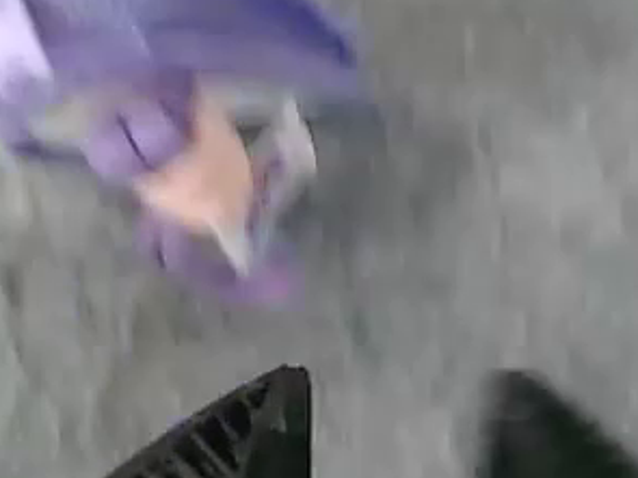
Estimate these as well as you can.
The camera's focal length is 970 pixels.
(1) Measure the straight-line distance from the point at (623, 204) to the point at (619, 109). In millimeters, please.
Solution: approx. 32 millimeters
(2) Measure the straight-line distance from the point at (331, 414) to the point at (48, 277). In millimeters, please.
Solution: approx. 102 millimeters
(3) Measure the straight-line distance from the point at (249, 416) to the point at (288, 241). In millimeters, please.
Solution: approx. 193 millimeters
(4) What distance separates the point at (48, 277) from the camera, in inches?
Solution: approx. 12.7 inches
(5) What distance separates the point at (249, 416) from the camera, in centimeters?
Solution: approx. 12.3 centimeters
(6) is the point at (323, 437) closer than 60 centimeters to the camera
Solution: yep
